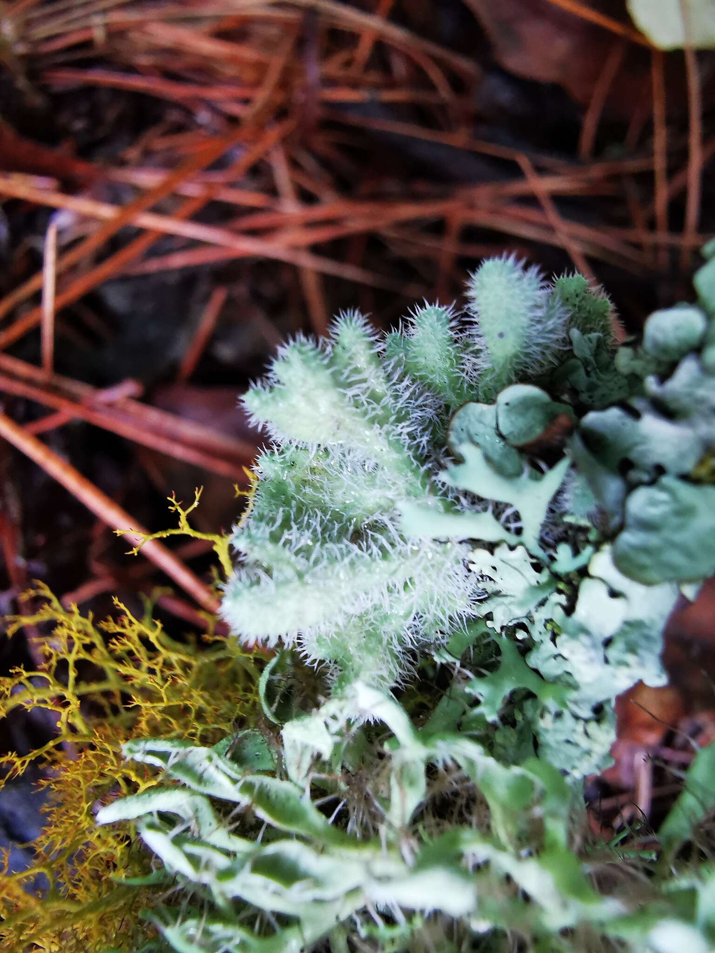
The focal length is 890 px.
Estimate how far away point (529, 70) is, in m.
0.121
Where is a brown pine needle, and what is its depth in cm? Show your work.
Position in the image: (692, 145)
Edge pixels: (684, 4), (684, 271)
Apparent span = 271 − 4 = 267 px
Physical span ≈ 3.5 cm
Distance from the camera = focal length × physical span / apparent span = 890 × 3.5 / 267 = 11.7 cm
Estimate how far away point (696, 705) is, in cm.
8.7
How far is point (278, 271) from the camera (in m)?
0.130
